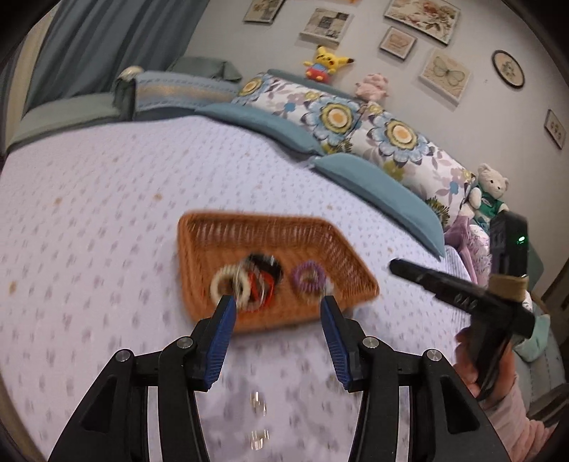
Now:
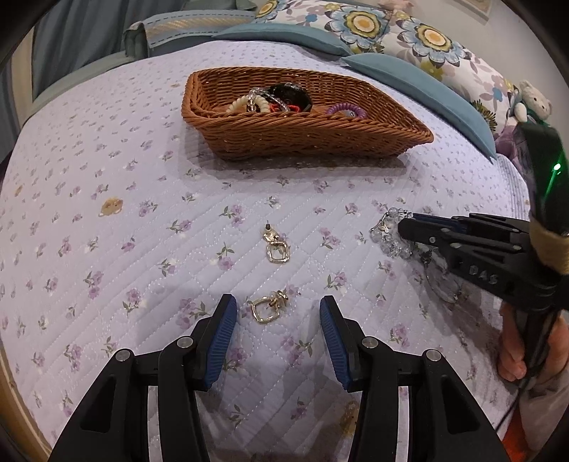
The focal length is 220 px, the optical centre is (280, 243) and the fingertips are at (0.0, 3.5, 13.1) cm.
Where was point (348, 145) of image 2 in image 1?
[307, 316]
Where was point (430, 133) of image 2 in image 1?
[377, 288]
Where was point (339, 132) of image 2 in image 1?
[301, 312]
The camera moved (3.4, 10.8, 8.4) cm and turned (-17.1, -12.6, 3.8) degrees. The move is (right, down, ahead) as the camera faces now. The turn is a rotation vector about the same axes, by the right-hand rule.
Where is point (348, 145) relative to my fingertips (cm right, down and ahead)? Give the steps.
In image 1: (307, 316)
Lens distortion: too large to triangulate
Estimated depth ≈ 20.8 cm
Right of the camera ≈ 7.2 cm
Down from the camera ≈ -10.4 cm
From the fingertips = (right, down, depth) − fingertips = (7.2, -10.4, 20.8) − (0.0, 3.5, 13.1) = (7.2, -13.9, 7.7) cm
Between the fingers? no
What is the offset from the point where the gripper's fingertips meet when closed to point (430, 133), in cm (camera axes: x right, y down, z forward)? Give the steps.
In image 1: (377, 288)
Lens distortion: too large to triangulate
Estimated depth ≈ 20.4 cm
Right of the camera ≈ 19.0 cm
Down from the camera ≈ -14.0 cm
From the fingertips = (right, down, depth) − fingertips = (19.0, -14.0, 20.4) − (0.0, 3.5, 13.1) = (19.0, -17.5, 7.3) cm
Between the fingers? no
